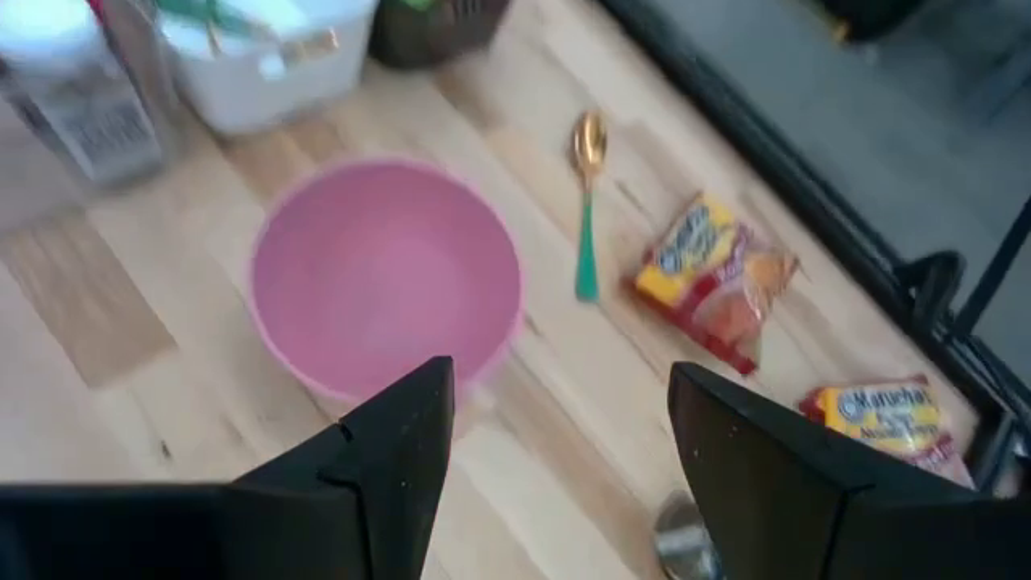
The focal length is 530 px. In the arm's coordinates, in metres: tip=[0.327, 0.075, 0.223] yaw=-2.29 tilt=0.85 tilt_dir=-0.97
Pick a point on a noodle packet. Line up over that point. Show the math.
Noodle packet: at (711, 279)
Going straight down, the gripper lands at: (426, 492)
Gap right in the picture ≈ 0.195 m
Gap up in the picture ≈ 0.151 m
Picture right, in the arm's axes = (cos(yaw), sin(yaw)) = (cos(-2.29), sin(-2.29)) = (-0.659, -0.752)
Picture up, in the arm's axes = (-sin(yaw), cos(yaw)) = (0.752, -0.659)
Move = gap right · picture right + gap up · picture up = 0.195 · (-0.659, -0.752) + 0.151 · (0.752, -0.659) = (-0.015, -0.246) m
Target = tip + move = (0.327, 0.075) + (-0.015, -0.246) = (0.312, -0.171) m
Distance to move = √((-0.015)² + (-0.246)²) = 0.246 m
Lined up before the move (within 0.02 m)? 0.246 ≥ 0.02, so no
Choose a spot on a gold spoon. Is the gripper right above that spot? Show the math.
Gold spoon: at (588, 131)
Going straight down, the gripper lands at: (426, 492)
Gap right in the picture ≈ 0.114 m
Gap up in the picture ≈ 0.294 m
Picture right, in the arm's axes = (cos(yaw), sin(yaw)) = (cos(-2.29), sin(-2.29)) = (-0.659, -0.752)
Picture up, in the arm's axes = (-sin(yaw), cos(yaw)) = (0.752, -0.659)
Move = gap right · picture right + gap up · picture up = 0.114 · (-0.659, -0.752) + 0.294 · (0.752, -0.659) = (0.146, -0.279) m
Target = tip + move = (0.327, 0.075) + (0.146, -0.279) = (0.473, -0.204) m
Distance to move = √(0.146² + (-0.279)²) = 0.315 m
Lined up (within 0.02 m)? 0.315 ≥ 0.02, so no
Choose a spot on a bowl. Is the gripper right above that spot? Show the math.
Bowl: at (389, 276)
Going straight down, the gripper lands at: (426, 492)
Gap right in the picture ≈ -0.038 m
Gap up in the picture ≈ 0.130 m
Picture right, in the arm's axes = (cos(yaw), sin(yaw)) = (cos(-2.29), sin(-2.29)) = (-0.659, -0.752)
Picture up, in the arm's axes = (-sin(yaw), cos(yaw)) = (0.752, -0.659)
Move = gap right · picture right + gap up · picture up = -0.038 · (-0.659, -0.752) + 0.130 · (0.752, -0.659) = (0.123, -0.057) m
Target = tip + move = (0.327, 0.075) + (0.123, -0.057) = (0.450, 0.018) m
Distance to move = √(0.123² + (-0.057)²) = 0.136 m
Lined up (within 0.02 m)? 0.136 ≥ 0.02, so no
